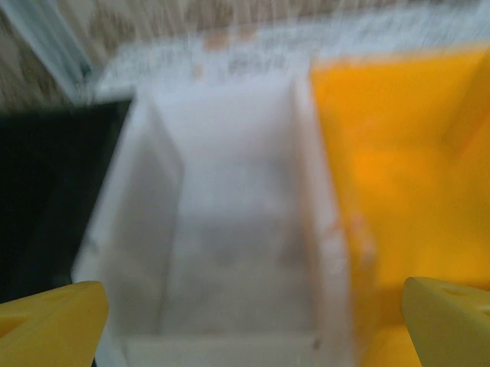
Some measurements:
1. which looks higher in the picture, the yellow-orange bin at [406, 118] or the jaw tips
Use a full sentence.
In the picture, the yellow-orange bin at [406, 118] appears higher than the jaw tips.
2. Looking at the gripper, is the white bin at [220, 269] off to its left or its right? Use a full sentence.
To reach the white bin at [220, 269], the hand has to go left.
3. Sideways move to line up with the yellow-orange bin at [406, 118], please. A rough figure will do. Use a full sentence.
With respect to the gripper tips, the lateral displacement of the yellow-orange bin at [406, 118] is 0.12 m to the right.
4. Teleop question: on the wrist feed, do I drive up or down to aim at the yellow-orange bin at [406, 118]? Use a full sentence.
In my own camera frame, to point at the yellow-orange bin at [406, 118] I have to go up.
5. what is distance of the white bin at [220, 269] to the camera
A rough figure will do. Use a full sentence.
The z-distance from the camera to the white bin at [220, 269] is 0.21 m.
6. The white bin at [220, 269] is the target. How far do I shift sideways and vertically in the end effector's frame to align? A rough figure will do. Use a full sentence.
The alignment correction needed for the white bin at [220, 269] in the gripper's frame is 0.02 m to the left and 0.07 m down.
